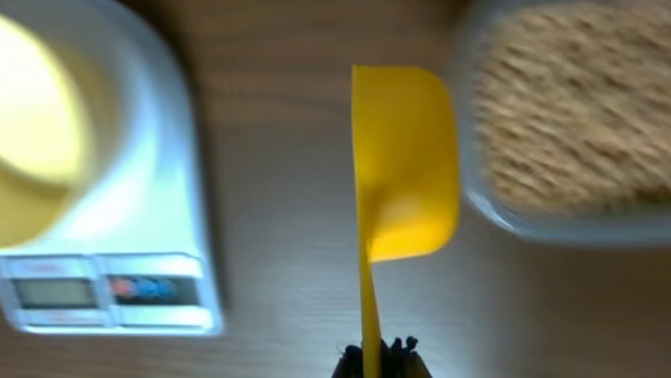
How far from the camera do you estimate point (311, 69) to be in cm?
29.4

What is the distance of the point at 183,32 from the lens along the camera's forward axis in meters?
0.304

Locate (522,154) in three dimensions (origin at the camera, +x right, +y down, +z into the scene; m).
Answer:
(0.089, -0.016, 0.226)

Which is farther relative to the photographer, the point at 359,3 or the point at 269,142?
the point at 269,142

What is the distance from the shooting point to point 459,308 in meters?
0.307

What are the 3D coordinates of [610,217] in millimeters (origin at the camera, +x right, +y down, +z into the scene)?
(131, 13, 222)

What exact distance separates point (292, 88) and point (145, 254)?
5.51 inches

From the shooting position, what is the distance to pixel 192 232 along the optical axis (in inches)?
11.96

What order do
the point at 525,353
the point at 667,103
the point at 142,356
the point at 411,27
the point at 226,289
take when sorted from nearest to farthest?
the point at 667,103 → the point at 411,27 → the point at 525,353 → the point at 226,289 → the point at 142,356

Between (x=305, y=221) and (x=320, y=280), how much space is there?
41 mm

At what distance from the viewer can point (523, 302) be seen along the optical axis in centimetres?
29.8

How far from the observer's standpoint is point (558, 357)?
301mm

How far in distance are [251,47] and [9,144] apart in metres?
0.148

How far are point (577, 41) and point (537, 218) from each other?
8.3 cm

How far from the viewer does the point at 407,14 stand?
278 millimetres

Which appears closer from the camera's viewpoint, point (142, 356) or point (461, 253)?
point (461, 253)

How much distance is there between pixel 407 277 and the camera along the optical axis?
1.013 feet

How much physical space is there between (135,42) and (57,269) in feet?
0.529

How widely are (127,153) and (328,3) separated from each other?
0.462ft

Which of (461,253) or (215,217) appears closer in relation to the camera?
(461,253)

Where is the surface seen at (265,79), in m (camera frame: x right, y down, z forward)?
(-0.042, -0.066, 0.301)

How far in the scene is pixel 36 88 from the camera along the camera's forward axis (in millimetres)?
272

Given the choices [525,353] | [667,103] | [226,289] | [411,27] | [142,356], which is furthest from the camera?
[142,356]
